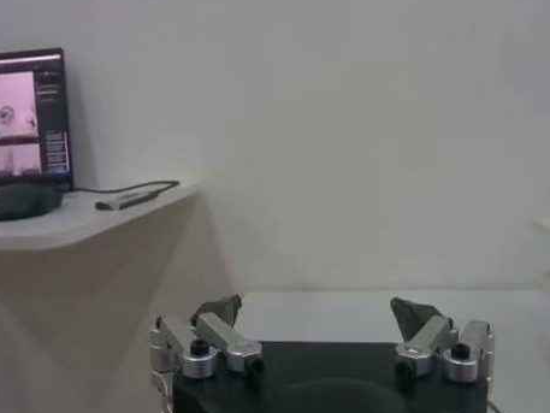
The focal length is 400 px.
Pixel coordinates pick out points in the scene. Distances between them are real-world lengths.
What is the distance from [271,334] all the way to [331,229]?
0.21 m

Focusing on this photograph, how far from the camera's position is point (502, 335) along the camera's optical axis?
505 mm

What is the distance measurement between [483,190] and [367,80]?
0.857 ft

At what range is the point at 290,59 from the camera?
65.7cm

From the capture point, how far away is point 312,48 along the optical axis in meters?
0.65

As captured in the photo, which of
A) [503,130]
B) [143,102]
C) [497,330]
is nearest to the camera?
[497,330]

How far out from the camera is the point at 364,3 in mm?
615

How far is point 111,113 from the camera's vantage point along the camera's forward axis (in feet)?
2.47

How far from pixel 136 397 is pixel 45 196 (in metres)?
0.52

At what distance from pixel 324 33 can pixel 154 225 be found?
46.2cm

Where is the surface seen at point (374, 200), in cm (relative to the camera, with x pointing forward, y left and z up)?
(66.5, -17.1, 1.0)

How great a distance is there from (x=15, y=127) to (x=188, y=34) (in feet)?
1.20

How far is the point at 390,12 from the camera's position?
23.95 inches

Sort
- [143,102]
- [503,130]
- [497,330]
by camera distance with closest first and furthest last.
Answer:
[497,330], [503,130], [143,102]

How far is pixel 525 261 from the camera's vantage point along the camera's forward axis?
624 mm

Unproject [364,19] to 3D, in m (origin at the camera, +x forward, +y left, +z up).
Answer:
(0.619, -0.143, 0.296)

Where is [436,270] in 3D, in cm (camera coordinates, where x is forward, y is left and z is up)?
(66.0, -27.8, -10.9)

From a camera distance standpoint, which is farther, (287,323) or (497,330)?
(287,323)

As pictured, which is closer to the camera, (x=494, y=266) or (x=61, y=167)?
(x=494, y=266)

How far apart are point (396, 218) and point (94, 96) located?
591mm

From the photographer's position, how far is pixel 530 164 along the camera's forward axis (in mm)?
598

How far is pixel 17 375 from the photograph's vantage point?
36.17 inches
